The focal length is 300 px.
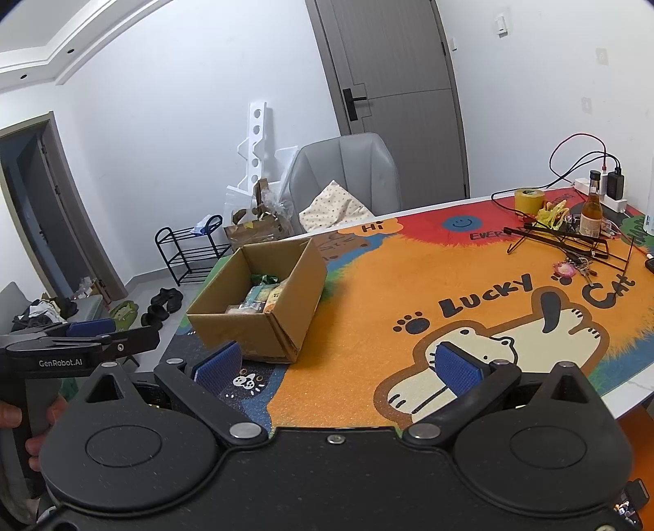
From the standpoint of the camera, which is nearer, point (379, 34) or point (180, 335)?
point (180, 335)

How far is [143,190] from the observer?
7.338 ft

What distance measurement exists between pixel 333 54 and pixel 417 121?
76.3 centimetres

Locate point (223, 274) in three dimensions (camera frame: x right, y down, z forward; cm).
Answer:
(-20.1, 0.9, 52.1)

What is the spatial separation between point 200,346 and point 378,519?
0.55 meters

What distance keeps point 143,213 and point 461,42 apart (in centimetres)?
285.6

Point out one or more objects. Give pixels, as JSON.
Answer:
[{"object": "open doorway", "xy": [45, 213]}]

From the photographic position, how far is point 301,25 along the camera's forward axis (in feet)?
5.27

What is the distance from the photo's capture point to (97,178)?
2.15 m

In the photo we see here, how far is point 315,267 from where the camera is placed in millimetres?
520

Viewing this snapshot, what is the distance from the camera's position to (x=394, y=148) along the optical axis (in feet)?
6.80

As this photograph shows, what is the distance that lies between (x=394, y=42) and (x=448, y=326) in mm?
2080

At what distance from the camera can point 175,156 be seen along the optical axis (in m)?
2.09

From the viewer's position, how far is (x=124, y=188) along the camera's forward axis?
2217 millimetres

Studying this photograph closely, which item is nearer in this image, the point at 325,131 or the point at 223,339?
the point at 223,339

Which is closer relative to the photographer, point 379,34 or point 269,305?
point 269,305

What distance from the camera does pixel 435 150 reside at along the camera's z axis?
6.768 ft

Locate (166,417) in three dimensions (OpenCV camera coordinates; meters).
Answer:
(-0.038, 0.033, 0.055)
